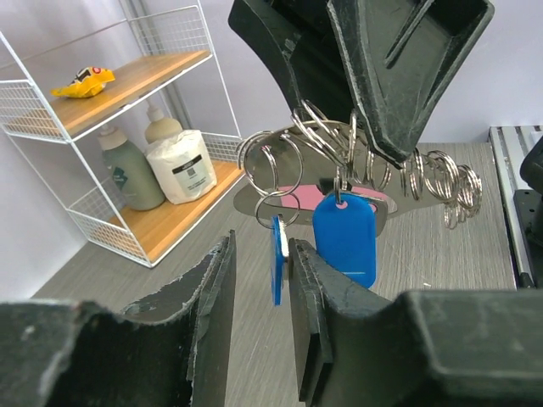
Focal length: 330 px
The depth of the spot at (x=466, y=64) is 58.3 cm.
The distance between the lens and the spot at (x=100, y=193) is 66.8 cm.
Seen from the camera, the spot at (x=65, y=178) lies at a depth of 60.9 cm.
